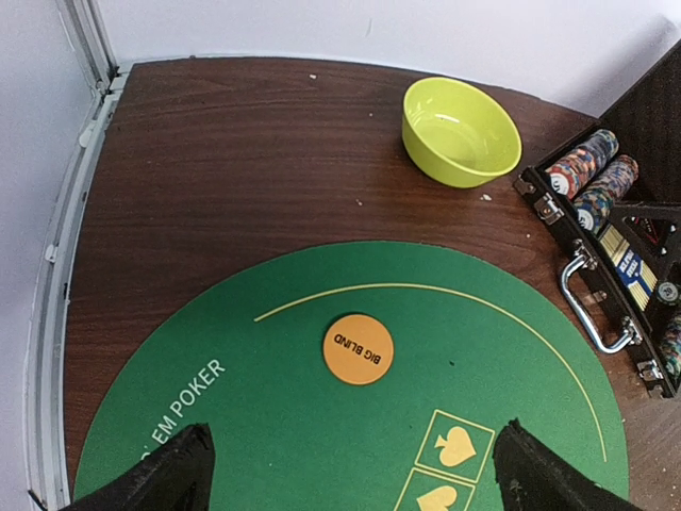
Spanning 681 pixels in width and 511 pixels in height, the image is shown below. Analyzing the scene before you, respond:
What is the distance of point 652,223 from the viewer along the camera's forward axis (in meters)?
0.34

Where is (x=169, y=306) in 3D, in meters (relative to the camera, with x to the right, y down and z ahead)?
(-0.127, 0.028, 0.229)

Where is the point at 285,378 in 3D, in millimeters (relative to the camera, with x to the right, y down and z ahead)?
(-43, 74, 227)

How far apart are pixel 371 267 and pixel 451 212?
9.5 centimetres

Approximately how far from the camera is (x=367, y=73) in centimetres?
35.0

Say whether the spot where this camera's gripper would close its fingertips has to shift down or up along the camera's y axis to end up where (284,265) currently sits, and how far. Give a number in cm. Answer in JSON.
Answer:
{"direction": "up", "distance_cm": 5.3}

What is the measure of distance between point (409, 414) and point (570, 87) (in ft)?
1.57

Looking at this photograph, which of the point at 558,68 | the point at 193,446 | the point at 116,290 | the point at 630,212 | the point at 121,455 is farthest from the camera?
the point at 558,68

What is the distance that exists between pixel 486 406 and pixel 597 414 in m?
0.13

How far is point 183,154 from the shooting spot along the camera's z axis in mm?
273

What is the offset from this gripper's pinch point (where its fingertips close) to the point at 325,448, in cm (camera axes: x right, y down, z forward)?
(-1.8, 6.8, 12.2)

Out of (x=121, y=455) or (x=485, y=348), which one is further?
(x=485, y=348)

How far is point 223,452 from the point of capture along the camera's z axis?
201 millimetres

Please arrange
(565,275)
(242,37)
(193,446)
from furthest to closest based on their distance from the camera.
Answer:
(242,37), (565,275), (193,446)

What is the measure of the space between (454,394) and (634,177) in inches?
14.31

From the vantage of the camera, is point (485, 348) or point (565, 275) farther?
point (565, 275)

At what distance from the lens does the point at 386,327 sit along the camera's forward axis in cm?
25.4

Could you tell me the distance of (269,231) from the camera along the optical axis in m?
0.26

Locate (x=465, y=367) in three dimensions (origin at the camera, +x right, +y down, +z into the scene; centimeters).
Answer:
(8.7, 7.7, 25.4)

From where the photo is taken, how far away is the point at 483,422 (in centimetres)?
24.1

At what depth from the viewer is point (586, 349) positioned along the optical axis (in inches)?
11.11

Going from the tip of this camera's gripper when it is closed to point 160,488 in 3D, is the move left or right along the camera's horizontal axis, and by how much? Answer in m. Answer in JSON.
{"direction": "left", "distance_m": 0.045}

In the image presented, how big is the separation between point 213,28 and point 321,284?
30.4 cm

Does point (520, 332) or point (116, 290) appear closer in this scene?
point (116, 290)

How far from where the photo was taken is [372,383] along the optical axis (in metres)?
0.24

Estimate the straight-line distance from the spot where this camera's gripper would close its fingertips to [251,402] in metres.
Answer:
0.14

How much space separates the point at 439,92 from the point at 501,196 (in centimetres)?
11.7
